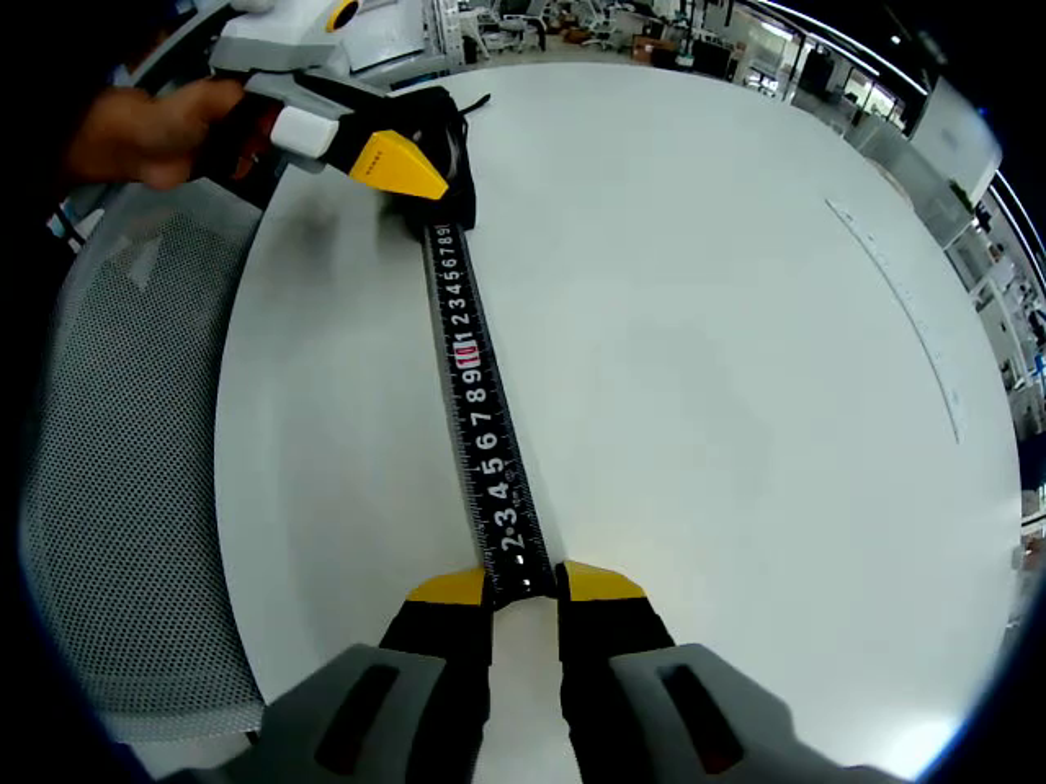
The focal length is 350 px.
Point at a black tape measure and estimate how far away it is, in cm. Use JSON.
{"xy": [492, 472], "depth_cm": 12.5}
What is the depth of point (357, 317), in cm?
17.2
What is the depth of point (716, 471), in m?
0.137
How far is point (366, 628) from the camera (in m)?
0.116
